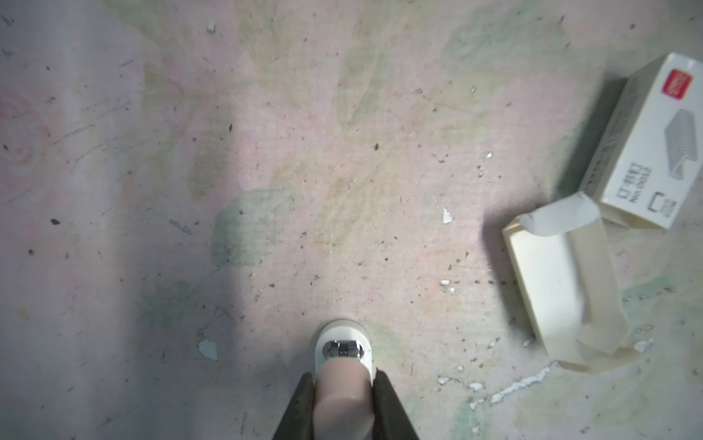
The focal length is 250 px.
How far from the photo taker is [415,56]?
0.109 m

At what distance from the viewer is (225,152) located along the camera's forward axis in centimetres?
11.8

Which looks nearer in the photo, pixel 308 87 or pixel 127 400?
pixel 308 87

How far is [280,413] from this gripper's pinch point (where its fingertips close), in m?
0.060

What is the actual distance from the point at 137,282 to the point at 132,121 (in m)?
0.075

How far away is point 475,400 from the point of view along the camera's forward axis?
0.124 metres

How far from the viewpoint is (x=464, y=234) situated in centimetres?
11.6

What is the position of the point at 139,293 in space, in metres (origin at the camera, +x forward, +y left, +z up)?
(0.129, 0.106, -0.026)

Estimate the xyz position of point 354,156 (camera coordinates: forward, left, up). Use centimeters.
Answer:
(11.5, -0.6, 3.6)

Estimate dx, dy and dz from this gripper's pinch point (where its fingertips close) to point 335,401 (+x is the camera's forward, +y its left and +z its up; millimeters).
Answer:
(-15, 1, 3)

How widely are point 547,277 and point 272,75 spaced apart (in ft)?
0.505

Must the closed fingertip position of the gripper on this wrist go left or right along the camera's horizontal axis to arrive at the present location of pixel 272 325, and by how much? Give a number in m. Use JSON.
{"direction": "left", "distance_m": 0.035}

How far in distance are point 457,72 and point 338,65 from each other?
0.053m

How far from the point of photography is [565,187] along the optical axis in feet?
0.363

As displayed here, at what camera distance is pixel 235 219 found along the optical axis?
0.122 meters

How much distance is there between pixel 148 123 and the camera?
11.9 centimetres

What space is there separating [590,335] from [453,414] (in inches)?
2.82

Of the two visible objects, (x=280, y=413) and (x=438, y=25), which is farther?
(x=280, y=413)

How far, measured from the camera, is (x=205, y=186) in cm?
12.1

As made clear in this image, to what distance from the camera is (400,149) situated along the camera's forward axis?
0.113 metres

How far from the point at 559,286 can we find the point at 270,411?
0.510ft

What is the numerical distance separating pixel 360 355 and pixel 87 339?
150 mm

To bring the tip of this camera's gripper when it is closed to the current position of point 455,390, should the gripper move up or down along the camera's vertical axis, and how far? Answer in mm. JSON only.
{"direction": "down", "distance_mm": 20}

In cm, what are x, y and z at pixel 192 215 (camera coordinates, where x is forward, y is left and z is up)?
(12.3, 7.5, 1.2)
